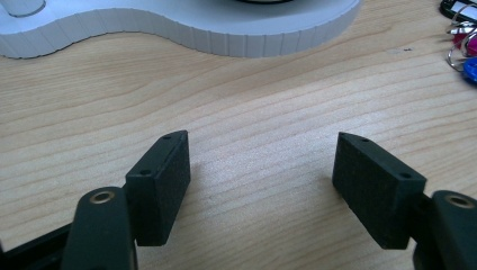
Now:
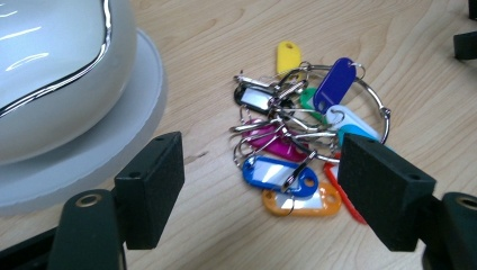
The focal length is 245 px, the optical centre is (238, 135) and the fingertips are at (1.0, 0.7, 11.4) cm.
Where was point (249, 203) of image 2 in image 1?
[470, 101]
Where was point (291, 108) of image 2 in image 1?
out of view
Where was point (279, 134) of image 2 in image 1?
out of view
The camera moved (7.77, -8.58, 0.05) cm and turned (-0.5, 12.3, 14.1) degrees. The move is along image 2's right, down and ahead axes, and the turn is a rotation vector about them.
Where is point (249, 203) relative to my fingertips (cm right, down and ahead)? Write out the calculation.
Match in image 1: (470, 101)
Lens distortion: small
Corrected for the turn = (470, 101) rotated by (0.5, -12.3, -14.1) degrees = (374, 62)
Parallax in y = 62 - 203 = -141 px
Pixels from centre = 62 - 135 = -73 px
Depth = (focal length * move down - pixels from centre * move ahead) / parallax = (245 * (-8.58) - (-73) * 0.05) / (-141) = (-2102.1 - (-3.65)) / (-141) = -2098.45 / (-141) = 14.9 cm
Right of the camera = (x - centre x) * depth / focal length = (249 - 238) * 14.9 / 245 = 0.7 cm
Down from the camera = (y - centre y) * depth / focal length = (203 - 135) * 14.9 / 245 = 4.1 cm
Offset = (right, down, depth) - fingertips = (0.7, 4.1, 14.9) - (1.0, 0.7, 11.4) = (-0.3, 3.4, 3.5) cm
Would the fingertips close on that exact spot? no
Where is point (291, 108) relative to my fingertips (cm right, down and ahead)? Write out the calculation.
Match in image 1: out of view, so can't triangulate
Depth ≈ 18.4 cm
Right of the camera = (x - centre x) * depth / focal length = (291 - 238) * 18.4 / 245 = 4.0 cm
Down from the camera = (y - centre y) * depth / focal length = (108 - 135) * 18.4 / 245 = -2.0 cm
Offset = (right, down, depth) - fingertips = (4.0, -2.0, 18.4) - (1.0, 0.7, 11.4) = (3.0, -2.7, 7.0) cm
Would the fingertips close on that exact spot? no
